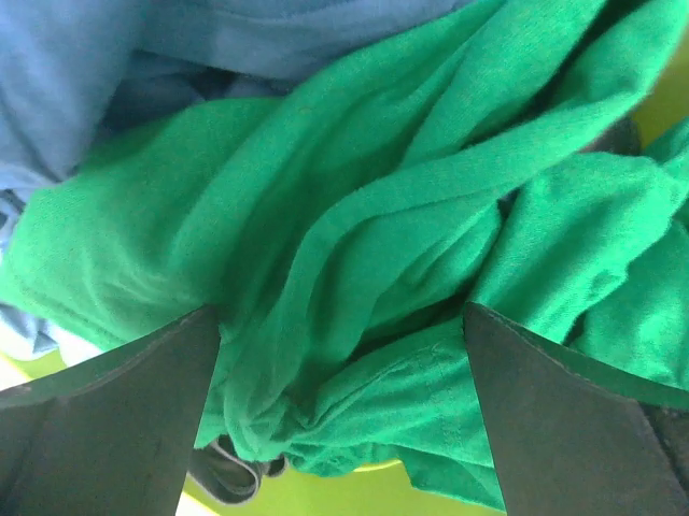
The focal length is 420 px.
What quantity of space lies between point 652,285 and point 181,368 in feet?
0.548

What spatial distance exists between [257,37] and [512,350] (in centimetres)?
9.8

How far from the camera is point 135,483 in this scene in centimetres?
8.8

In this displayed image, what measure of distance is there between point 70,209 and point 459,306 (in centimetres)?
12.8

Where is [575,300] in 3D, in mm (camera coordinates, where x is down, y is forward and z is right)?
(13, 147, 81)

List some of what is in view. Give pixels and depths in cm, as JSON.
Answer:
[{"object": "basket floor", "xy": [355, 492], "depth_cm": 22.0}, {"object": "green t-shirt", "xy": [355, 237], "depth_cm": 11.3}]

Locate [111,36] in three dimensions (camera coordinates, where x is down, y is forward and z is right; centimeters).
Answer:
(-4.2, 7.7, -4.3)

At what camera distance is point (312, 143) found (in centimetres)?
10.8

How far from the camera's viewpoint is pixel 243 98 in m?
0.113

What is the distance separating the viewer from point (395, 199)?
0.102 m

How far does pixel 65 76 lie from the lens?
0.078 meters

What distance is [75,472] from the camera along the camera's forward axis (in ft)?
0.226

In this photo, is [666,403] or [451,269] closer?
[666,403]

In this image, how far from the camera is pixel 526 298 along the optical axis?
5.69 inches

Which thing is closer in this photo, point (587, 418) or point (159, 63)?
point (587, 418)

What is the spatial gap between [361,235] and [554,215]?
69mm

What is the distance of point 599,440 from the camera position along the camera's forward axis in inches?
2.75

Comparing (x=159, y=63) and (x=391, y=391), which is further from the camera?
(x=391, y=391)
